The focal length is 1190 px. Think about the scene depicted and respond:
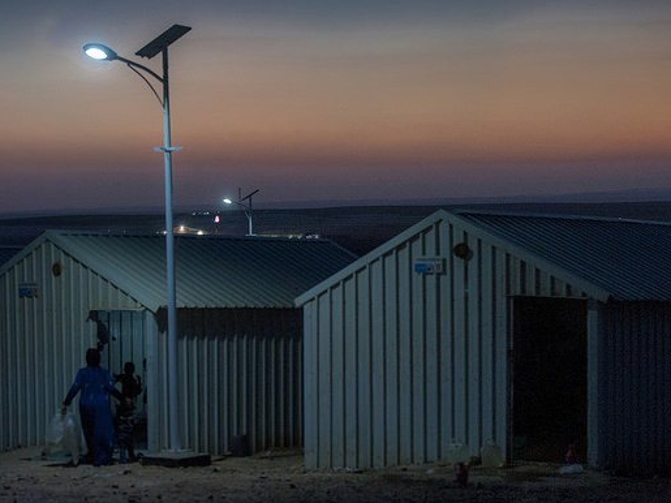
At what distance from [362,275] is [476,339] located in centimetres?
227

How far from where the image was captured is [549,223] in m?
19.5

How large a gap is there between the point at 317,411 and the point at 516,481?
188 inches

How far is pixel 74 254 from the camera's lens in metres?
21.2

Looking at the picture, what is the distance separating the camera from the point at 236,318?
70.7 ft

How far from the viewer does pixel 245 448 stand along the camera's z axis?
21150 millimetres

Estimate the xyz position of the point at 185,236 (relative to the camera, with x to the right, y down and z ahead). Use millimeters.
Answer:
(-3158, -316, 25173)

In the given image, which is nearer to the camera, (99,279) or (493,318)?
(493,318)

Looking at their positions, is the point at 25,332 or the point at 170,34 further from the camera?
the point at 25,332

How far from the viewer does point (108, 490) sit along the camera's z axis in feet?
50.9

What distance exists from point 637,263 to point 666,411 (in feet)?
8.07

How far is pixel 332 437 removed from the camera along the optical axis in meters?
18.8

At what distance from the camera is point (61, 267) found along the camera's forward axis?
2152cm

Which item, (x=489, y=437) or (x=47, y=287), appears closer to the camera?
(x=489, y=437)

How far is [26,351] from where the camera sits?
2231 cm

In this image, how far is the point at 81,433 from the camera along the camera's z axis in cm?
2076

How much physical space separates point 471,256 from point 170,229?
4.70 m

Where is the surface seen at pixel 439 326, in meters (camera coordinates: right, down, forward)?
(1.51, 1.09, 17.32)

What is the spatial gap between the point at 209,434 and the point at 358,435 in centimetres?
371

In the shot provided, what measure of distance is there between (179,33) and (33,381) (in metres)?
7.76

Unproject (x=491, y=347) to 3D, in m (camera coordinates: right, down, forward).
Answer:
(2.18, 1.34, 16.64)
